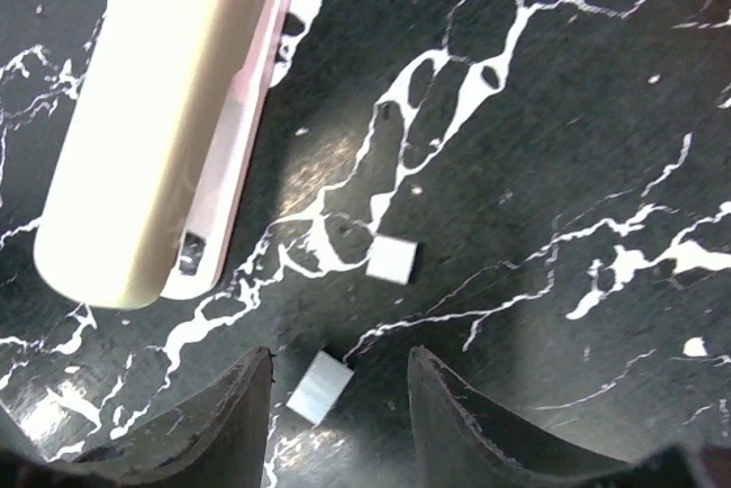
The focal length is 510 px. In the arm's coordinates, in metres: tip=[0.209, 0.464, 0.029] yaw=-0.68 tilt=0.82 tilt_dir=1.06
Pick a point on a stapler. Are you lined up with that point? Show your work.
Stapler: pixel (160, 134)
Going straight down, the gripper lands at: (350, 354)
Offset right in the picture ≈ -0.034 m
Offset up in the picture ≈ 0.058 m
Picture right, in the arm's axes = (cos(yaw), sin(yaw)) = (cos(-0.68), sin(-0.68)) = (0.778, -0.629)
Picture up, in the arm's axes = (-sin(yaw), cos(yaw)) = (0.629, 0.778)
Move = offset right × picture right + offset up × picture up = -0.034 × (0.778, -0.629) + 0.058 × (0.629, 0.778) = (0.010, 0.067) m
New position = tip + move = (0.209, 0.464) + (0.010, 0.067) = (0.219, 0.531) m
Length of the move = √(0.010² + 0.067²) = 0.068 m
Lined up (within 0.02 m)? 0.068 ≥ 0.02, so no
